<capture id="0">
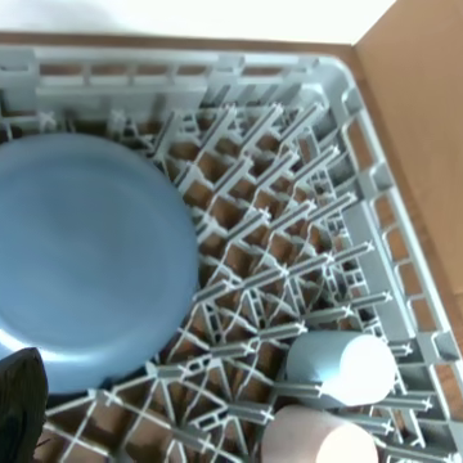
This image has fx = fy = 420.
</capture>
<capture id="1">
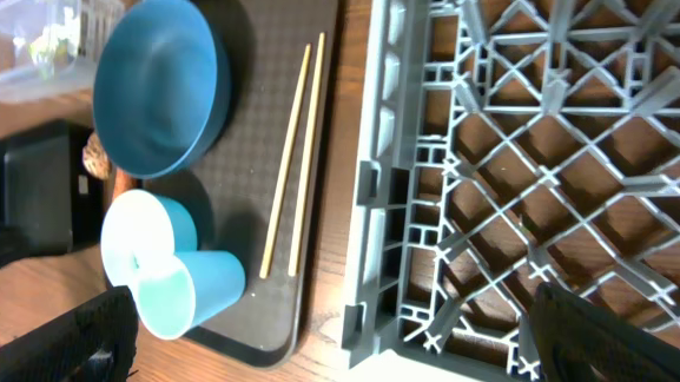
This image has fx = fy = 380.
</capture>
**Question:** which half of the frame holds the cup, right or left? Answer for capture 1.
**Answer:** left

